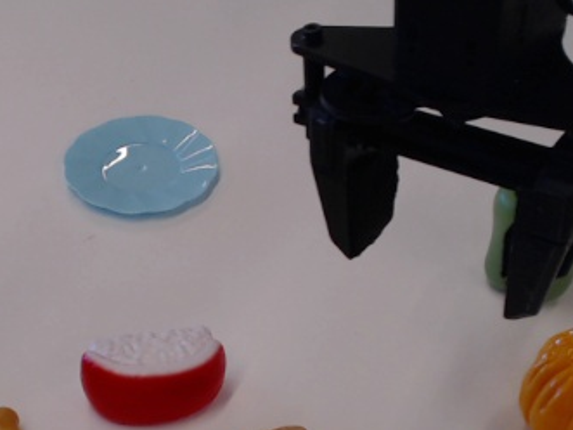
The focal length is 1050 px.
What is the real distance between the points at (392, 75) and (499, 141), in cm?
3.4
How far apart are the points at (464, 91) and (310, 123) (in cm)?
5.0
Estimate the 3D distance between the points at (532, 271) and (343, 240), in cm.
6.2
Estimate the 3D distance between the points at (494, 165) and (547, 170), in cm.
1.8
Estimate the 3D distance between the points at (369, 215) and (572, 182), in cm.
7.6
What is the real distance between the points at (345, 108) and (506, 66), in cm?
5.0
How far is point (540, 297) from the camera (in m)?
0.292
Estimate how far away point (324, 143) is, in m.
0.303
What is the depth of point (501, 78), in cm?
26.2
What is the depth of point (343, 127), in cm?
29.8
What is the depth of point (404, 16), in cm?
26.2
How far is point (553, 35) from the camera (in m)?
0.280
